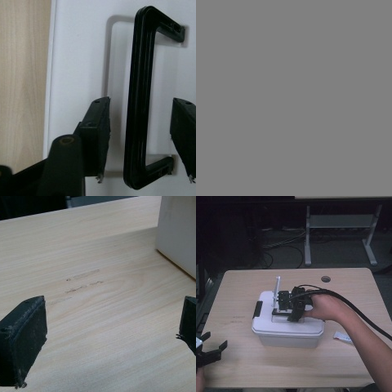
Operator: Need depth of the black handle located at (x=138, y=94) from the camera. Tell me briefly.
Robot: Roughly 8.1 cm.
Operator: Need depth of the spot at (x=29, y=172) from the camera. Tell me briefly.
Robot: Roughly 6.4 cm.
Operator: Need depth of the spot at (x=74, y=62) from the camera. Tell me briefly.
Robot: Roughly 12.0 cm.
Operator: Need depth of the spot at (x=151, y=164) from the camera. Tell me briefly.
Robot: Roughly 11.5 cm.
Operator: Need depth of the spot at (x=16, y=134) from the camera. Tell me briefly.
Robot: Roughly 26.1 cm.
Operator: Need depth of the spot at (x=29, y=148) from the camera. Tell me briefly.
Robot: Roughly 26.3 cm.
